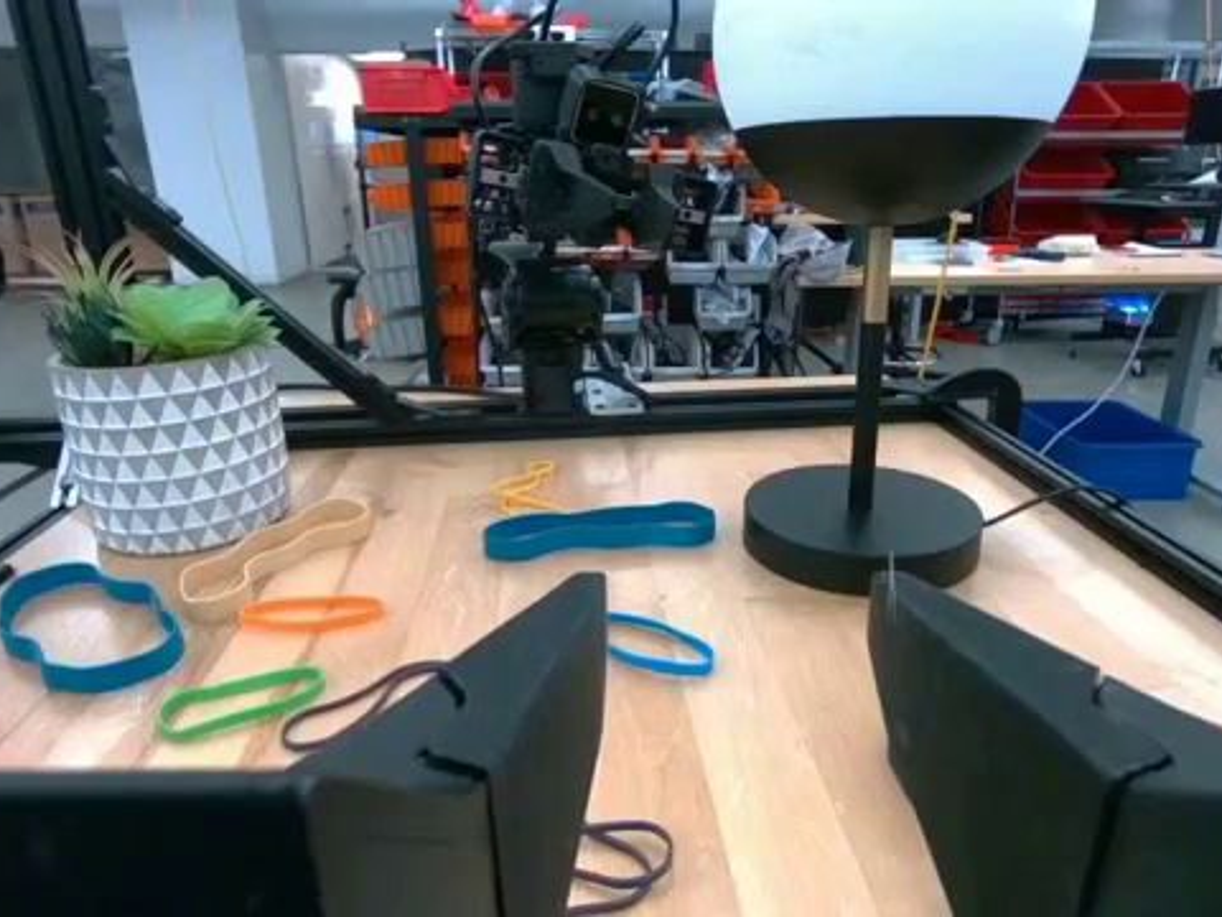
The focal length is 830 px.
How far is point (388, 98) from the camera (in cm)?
255.5
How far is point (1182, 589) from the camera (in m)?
0.469
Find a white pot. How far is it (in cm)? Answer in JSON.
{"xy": [174, 429], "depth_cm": 50.8}
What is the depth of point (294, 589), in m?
0.489
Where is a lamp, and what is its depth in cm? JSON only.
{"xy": [897, 98], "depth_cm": 38.2}
